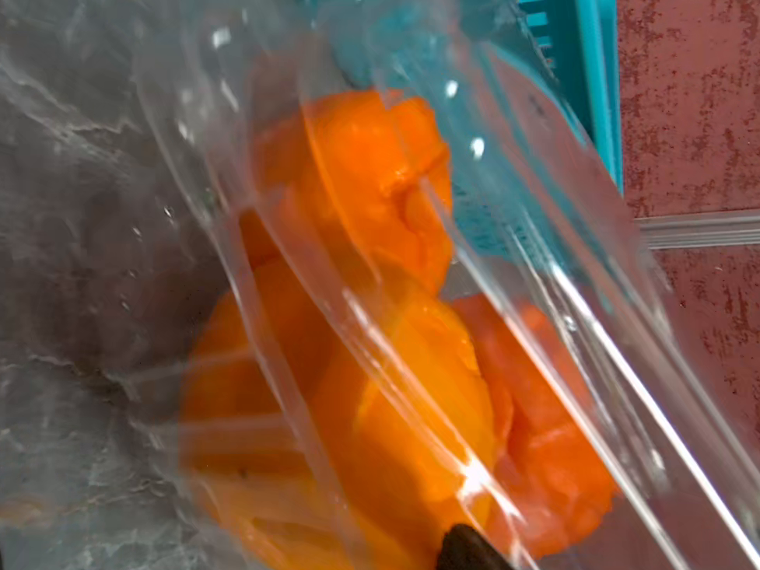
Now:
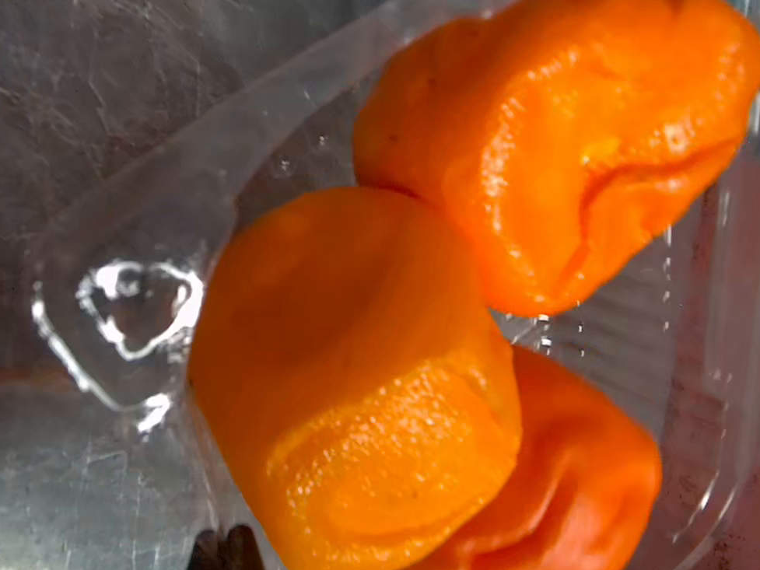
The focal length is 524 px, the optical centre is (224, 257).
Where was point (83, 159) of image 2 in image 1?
[59, 290]
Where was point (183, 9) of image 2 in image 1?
[146, 154]
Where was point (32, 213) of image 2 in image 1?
[11, 345]
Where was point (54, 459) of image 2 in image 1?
out of view
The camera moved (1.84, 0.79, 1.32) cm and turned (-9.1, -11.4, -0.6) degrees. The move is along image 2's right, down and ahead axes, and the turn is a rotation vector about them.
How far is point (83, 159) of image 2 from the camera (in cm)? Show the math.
In image 1: (59, 290)
Lens distortion: small
Without the rotation = (59, 290) rotated by (9.1, 11.4, 0.6) degrees = (168, 206)
Shift in x = 168 − 83 = 85 px
Pixels from centre = 168 − 224 = -56 px
Depth = (focal length × move right − pixels from centre × move ahead) / shift = (524 × 1.84 − (-56) × 1.32) / 85 = (964.16 − (-73.92)) / 85 = 1038.08 / 85 = 12.2 cm
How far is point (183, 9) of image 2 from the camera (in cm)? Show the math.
In image 1: (146, 154)
Lens distortion: small, but non-square pixels can throw off triangulation
Depth by eye ≈ 13.8 cm
